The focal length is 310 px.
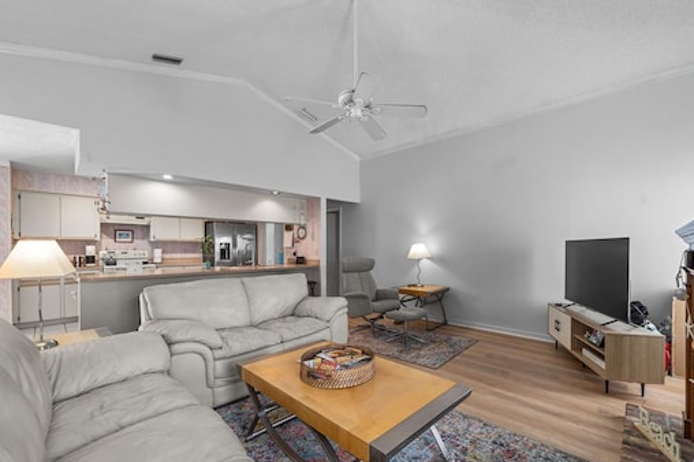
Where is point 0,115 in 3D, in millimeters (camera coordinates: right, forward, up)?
(-3080, 3014, 1006)

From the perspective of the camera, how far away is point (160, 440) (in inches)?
46.2

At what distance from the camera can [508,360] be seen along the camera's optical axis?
3.04 meters

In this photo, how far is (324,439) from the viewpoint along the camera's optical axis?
143 cm

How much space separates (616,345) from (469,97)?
305 cm

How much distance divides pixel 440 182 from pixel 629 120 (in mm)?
2229

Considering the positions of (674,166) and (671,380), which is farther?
(674,166)

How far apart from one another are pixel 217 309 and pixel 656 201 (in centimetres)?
453

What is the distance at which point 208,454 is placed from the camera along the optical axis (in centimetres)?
111

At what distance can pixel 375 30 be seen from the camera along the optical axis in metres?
3.09

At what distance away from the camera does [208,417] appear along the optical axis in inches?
53.6

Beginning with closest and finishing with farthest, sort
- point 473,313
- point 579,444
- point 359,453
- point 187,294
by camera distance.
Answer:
point 359,453
point 579,444
point 187,294
point 473,313

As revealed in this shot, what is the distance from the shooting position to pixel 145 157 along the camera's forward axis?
363 cm

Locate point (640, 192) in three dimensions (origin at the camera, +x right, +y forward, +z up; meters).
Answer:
(3.12, 3.14, 0.40)

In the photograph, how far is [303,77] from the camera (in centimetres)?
399

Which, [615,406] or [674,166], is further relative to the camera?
[674,166]

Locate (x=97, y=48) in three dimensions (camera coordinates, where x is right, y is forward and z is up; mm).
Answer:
(-2401, 3275, 1743)

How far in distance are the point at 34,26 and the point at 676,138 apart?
5.98m

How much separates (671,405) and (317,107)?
4862 mm

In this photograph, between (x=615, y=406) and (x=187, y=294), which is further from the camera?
(x=187, y=294)

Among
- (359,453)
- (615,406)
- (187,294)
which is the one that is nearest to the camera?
(359,453)

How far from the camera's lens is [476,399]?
7.51 ft

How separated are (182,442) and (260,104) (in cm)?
428
